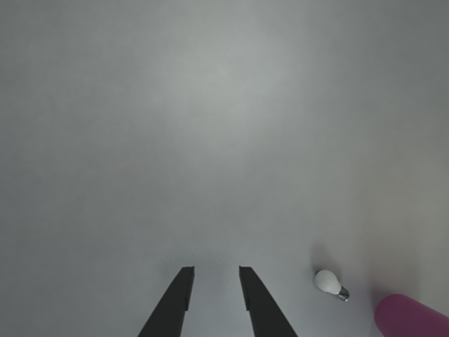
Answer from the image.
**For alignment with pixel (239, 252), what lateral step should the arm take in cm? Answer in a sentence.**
That's 2.5 cm to the right.

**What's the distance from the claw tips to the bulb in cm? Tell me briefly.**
About 16.9 cm straight-line.

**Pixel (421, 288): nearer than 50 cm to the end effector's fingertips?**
Yes.

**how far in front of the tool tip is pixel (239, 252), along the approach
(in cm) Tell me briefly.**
Looks like 13.0 cm.

